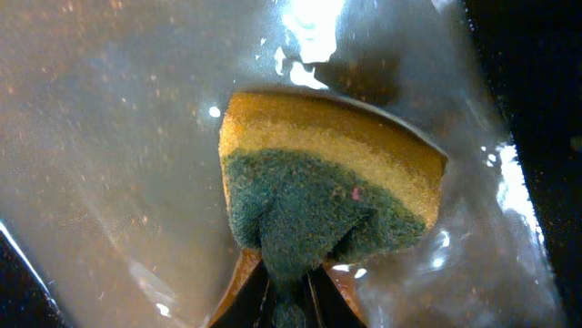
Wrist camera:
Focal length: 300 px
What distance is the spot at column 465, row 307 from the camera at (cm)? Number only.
9.9
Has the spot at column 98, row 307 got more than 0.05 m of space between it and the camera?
Yes.
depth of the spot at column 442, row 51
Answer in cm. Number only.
7.7
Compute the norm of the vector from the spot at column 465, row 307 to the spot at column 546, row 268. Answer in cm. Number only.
2.7
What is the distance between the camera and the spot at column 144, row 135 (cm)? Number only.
9.5
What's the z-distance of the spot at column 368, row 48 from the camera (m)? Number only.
0.079
